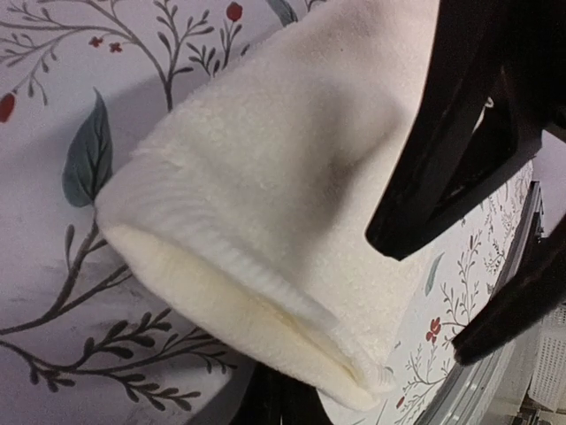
Input: Is the surface at x=439, y=356 nearer to the camera than the surface at x=202, y=407, or the other way round?
Output: The surface at x=202, y=407
Input: What's the straight distance from the surface at x=271, y=56 over to the surface at x=229, y=134? A rough figure will do. Spell it out.
Output: Thirty-seven millimetres
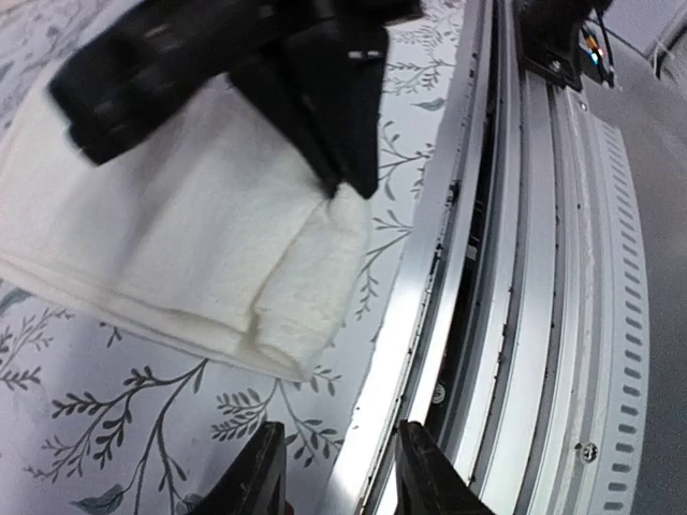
Input: Is the surface at x=519, y=88 nearer to the camera than the surface at x=313, y=261, or the other way round?
Output: The surface at x=313, y=261
Input: What's the straight distance from the surface at x=455, y=267 over to the surface at x=79, y=479? A rough figure will do. Spell it out.
Output: Two hundred one millimetres
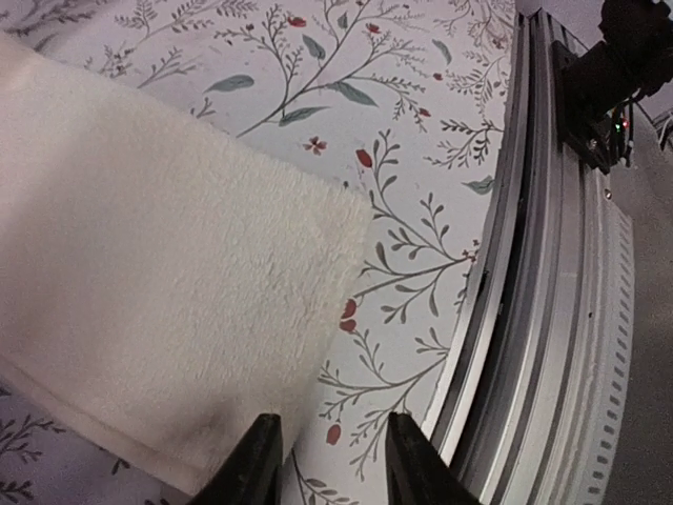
Input: Is the surface at x=291, y=153 nearer to the camera than the surface at x=481, y=107, or the other way round?
Output: The surface at x=291, y=153
Input: What's the straight distance from the surface at x=269, y=291 over to the surface at x=481, y=107? A rough figure will do. Spell it out.
Output: One hundred ninety-eight millimetres
